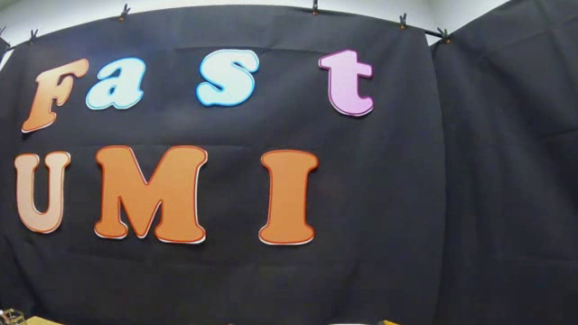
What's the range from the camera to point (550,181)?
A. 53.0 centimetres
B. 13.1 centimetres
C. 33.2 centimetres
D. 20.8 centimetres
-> A
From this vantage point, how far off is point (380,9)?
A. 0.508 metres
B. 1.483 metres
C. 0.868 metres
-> B
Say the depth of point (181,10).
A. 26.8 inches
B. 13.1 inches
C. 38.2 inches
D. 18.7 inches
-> C
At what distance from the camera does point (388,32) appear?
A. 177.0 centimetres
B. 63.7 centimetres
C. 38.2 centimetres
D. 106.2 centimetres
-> D
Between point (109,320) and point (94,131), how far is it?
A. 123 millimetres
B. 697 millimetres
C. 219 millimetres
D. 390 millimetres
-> B
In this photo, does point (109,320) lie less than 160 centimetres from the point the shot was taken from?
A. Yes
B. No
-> A
